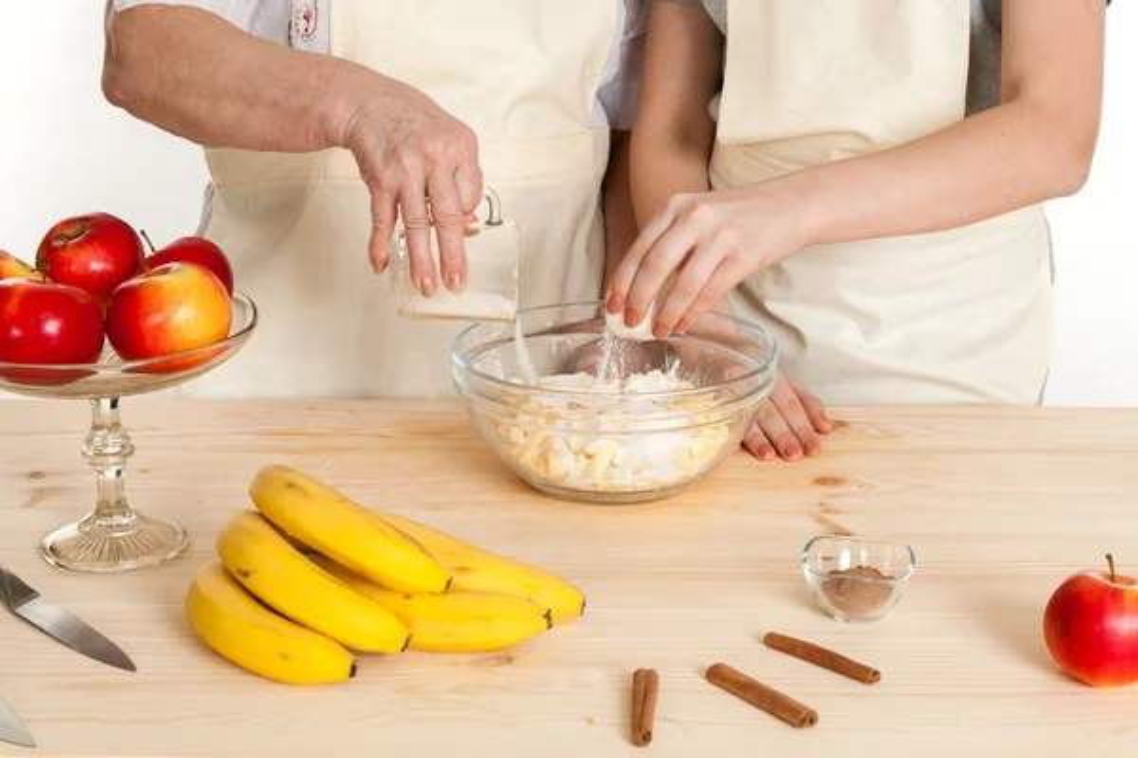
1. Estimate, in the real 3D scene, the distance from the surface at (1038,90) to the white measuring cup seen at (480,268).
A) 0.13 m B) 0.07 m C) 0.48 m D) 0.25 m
C
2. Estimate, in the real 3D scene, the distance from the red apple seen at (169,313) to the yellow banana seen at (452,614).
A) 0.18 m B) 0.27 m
B
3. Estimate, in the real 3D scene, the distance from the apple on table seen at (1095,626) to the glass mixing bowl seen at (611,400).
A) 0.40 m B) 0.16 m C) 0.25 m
A
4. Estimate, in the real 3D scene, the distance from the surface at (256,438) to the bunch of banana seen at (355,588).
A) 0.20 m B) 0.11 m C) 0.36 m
C
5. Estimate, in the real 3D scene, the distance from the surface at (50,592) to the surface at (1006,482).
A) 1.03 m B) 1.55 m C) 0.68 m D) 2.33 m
C
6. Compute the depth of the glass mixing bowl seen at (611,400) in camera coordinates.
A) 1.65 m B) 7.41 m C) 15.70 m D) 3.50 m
A
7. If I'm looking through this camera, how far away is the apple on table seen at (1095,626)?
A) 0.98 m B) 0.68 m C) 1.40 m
C
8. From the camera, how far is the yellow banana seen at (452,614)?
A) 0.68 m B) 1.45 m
B
